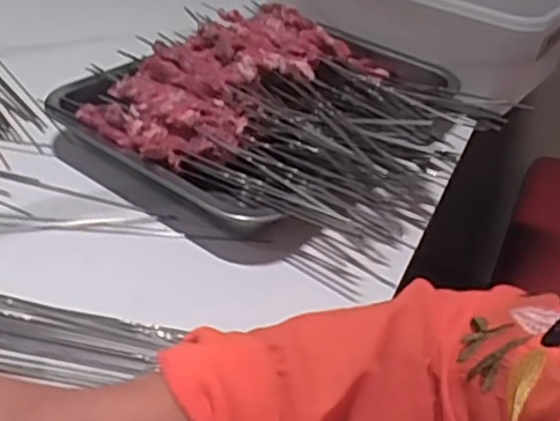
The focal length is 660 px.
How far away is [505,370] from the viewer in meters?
0.30

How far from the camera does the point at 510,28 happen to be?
2.222ft

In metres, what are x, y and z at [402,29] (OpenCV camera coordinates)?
(0.143, -0.212, 0.776)

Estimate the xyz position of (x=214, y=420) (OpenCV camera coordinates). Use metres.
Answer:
(-0.029, 0.094, 0.296)

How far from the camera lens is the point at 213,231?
1.706 ft

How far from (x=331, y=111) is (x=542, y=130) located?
0.86 m

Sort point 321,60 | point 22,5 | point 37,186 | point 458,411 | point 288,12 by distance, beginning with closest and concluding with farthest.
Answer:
point 458,411
point 37,186
point 321,60
point 288,12
point 22,5

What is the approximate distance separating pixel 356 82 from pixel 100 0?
0.70 meters

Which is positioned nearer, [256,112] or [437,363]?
[437,363]

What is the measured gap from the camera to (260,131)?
561 mm

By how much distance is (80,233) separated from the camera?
50.6 centimetres

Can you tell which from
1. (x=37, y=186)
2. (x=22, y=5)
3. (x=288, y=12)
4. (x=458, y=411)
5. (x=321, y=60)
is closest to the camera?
(x=458, y=411)

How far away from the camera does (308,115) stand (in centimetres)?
56.4

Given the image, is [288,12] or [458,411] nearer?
[458,411]

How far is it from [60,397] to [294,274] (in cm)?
24.2

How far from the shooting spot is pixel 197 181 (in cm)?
51.5

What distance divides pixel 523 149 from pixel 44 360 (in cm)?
118.4

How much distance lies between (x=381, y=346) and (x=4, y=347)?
0.23 meters

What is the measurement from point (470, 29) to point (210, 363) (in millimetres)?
524

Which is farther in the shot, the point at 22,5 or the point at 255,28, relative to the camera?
the point at 22,5

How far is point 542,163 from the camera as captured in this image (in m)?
1.36

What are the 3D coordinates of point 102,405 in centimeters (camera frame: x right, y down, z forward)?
(-7.6, 8.4, 28.5)

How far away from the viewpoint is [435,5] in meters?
0.71
